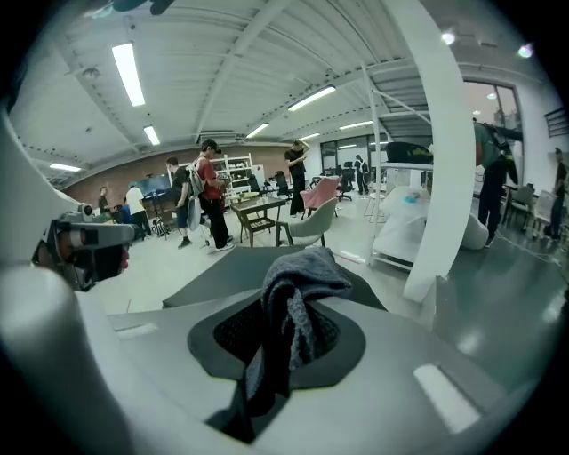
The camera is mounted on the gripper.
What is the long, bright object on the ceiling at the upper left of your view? A ceiling light
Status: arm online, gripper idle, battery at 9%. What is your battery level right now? 9%
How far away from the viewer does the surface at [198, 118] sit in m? About 2.60 meters.
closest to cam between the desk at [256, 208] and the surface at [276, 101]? The desk at [256, 208].
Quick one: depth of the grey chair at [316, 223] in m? About 0.95 meters.
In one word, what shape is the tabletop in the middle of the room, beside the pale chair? Rectangular
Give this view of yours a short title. People in a busy workshop
